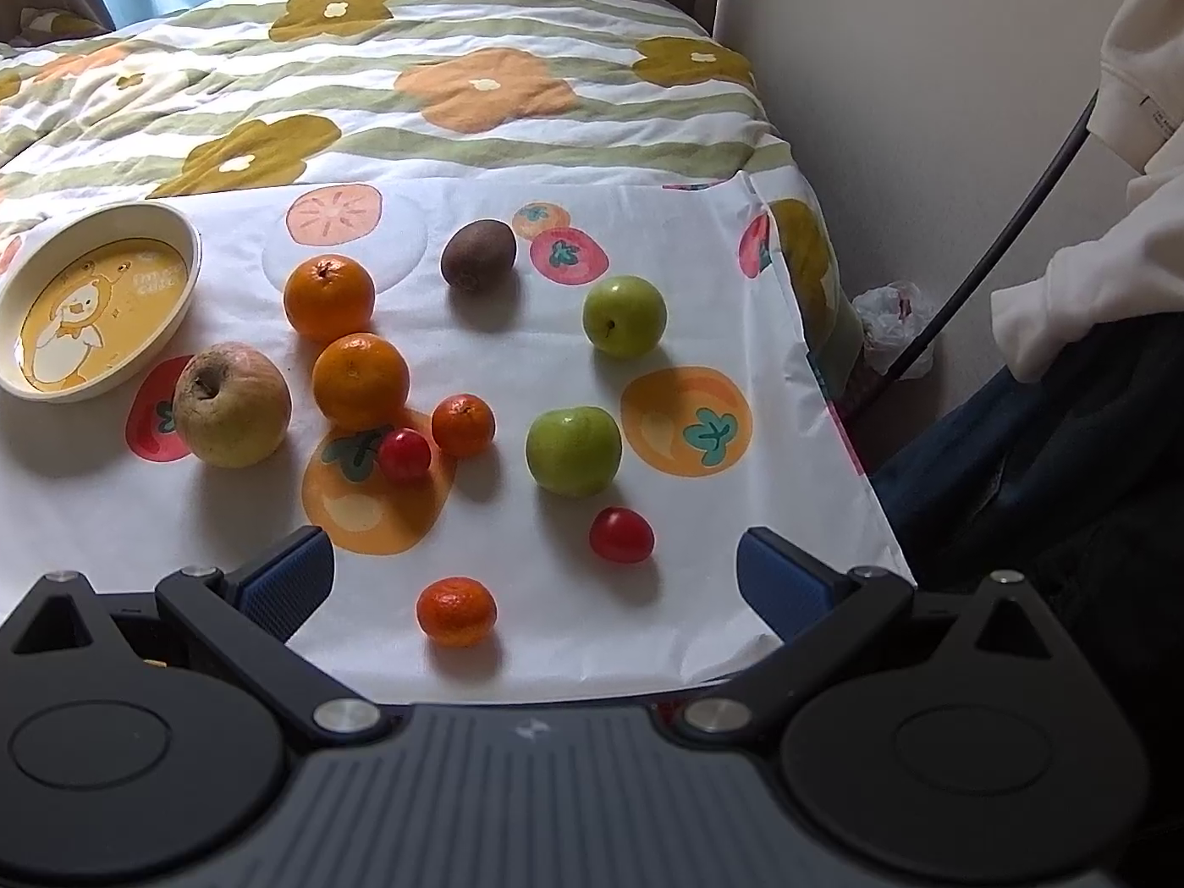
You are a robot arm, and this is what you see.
> Using only one horizontal arrow key, which one, right or left, walks a crosshair from the wrinkled yellow apple onto the kiwi?
Right
> Someone behind the camera is looking at the wrinkled yellow apple. Which way should they turn their head to see the kiwi, left or right?
Right
